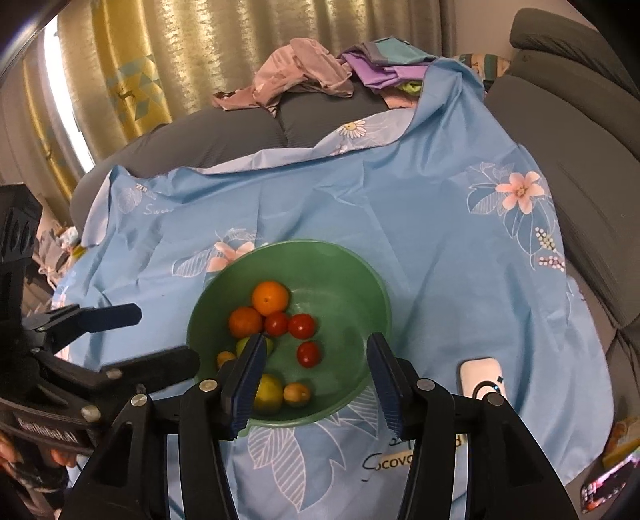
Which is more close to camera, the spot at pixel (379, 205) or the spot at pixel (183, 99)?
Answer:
The closer one is the spot at pixel (379, 205).
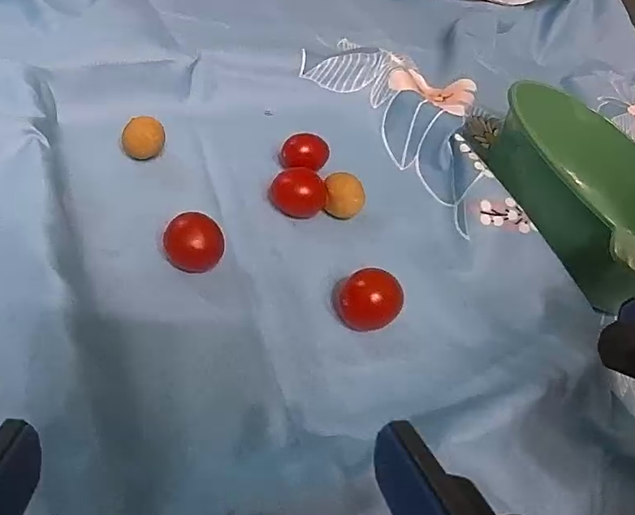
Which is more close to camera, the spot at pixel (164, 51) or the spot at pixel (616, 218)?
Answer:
The closer one is the spot at pixel (164, 51).
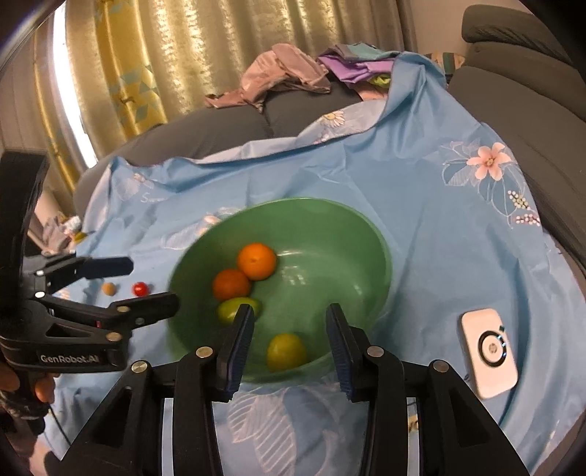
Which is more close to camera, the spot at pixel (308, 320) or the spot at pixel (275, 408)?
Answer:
The closer one is the spot at pixel (275, 408).
